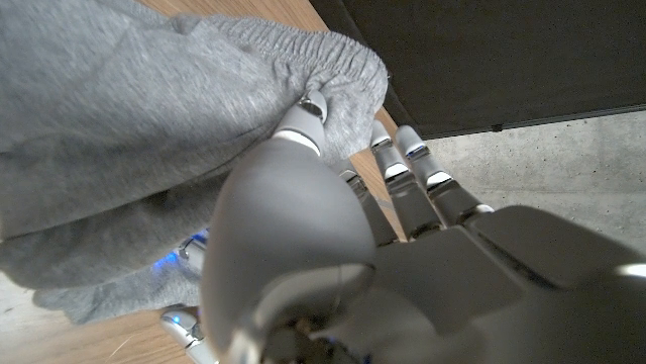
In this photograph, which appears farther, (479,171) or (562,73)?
(479,171)

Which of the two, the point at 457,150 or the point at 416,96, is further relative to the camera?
the point at 457,150

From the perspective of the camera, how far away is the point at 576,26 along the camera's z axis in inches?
14.02

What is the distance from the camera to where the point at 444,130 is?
2.577 feet

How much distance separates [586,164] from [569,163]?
3.6 centimetres

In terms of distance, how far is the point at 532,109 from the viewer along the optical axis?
603 millimetres

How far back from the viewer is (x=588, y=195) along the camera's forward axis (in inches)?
26.35

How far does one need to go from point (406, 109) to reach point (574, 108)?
416mm

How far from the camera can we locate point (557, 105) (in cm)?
57.4

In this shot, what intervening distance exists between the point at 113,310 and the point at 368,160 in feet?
1.644

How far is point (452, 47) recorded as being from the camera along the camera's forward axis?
417 mm

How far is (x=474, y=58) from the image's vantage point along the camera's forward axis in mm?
440

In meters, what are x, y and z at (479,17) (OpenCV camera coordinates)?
(0.248, -0.255, 0.355)

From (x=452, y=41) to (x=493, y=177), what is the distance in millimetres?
584

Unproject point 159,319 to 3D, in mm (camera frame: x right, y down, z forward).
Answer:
(-141, 100, 193)

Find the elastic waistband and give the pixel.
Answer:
(333,55)

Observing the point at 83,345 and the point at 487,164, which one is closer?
the point at 83,345

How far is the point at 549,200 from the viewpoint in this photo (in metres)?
0.715
